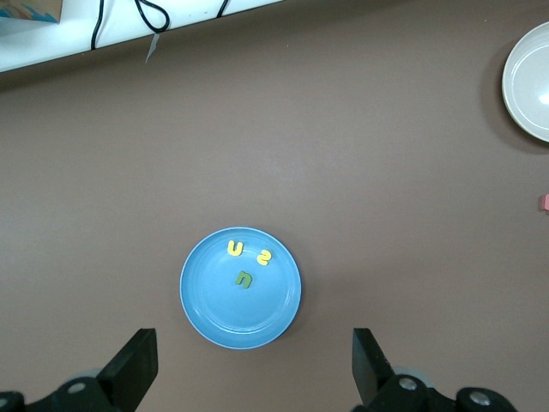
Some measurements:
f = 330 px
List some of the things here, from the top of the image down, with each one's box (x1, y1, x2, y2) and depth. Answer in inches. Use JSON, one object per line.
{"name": "white bowl", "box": [502, 22, 549, 142], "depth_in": 21.0}
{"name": "blue plate", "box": [180, 227, 301, 349], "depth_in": 21.9}
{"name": "yellow letter", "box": [227, 240, 244, 257], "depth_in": 21.8}
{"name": "yellow letter", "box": [257, 250, 272, 266], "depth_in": 21.7}

